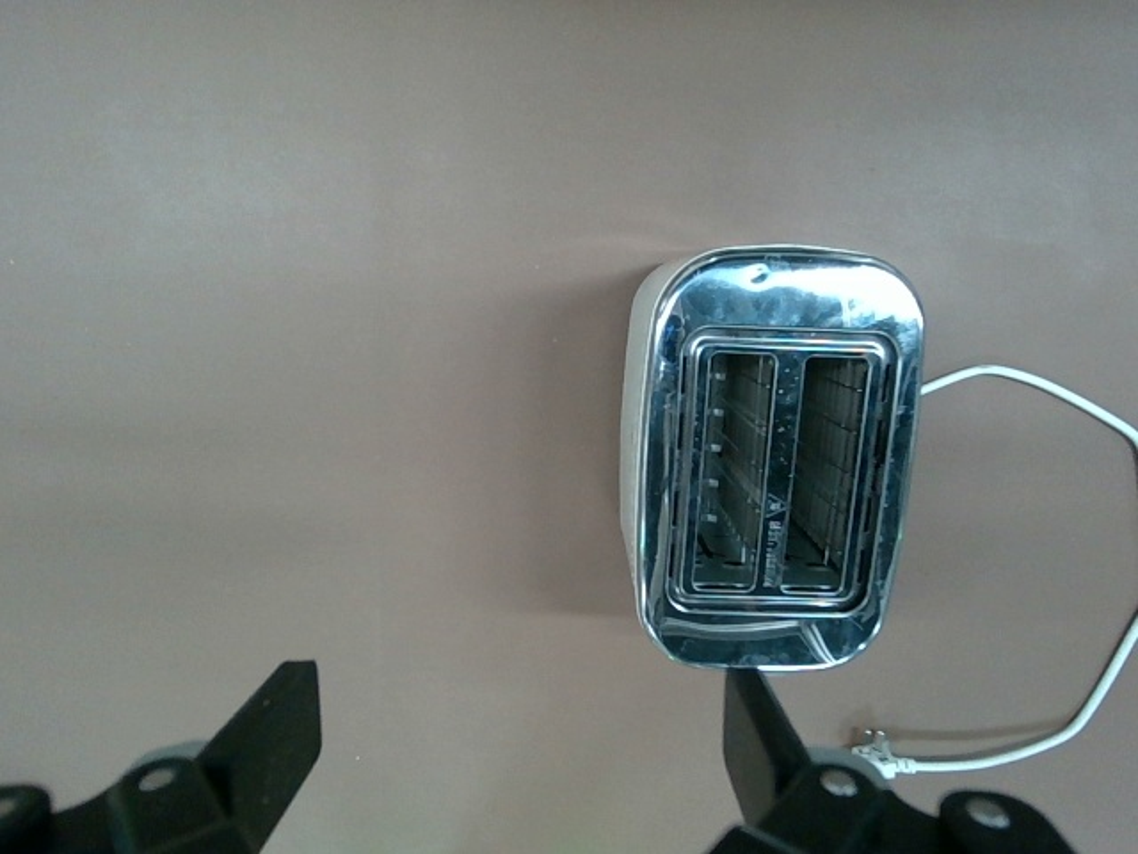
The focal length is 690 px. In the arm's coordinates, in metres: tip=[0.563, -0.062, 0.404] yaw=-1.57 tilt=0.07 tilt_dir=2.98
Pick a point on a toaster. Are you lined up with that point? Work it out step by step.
Toaster: at (774, 454)
Where the gripper would land: (560, 412)
Offset right in the picture ≈ 0.124 m
Offset up in the picture ≈ 0.002 m
Picture right, in the arm's axes = (cos(yaw), sin(yaw)) = (cos(-1.57), sin(-1.57)) = (0.001, -1.000)
Picture up, in the arm's axes = (-sin(yaw), cos(yaw)) = (1.000, 0.001)
Move = offset right * picture right + offset up * picture up = 0.124 * (0.001, -1.000) + 0.002 * (1.000, 0.001) = (0.002, -0.124) m
Target = tip + move = (0.563, -0.062) + (0.002, -0.124) = (0.565, -0.186) m
Length of the move = sqrt(0.002^2 + (-0.124)^2) = 0.124 m
Lined up (within 0.02 m)? 0.124 >= 0.02, so no
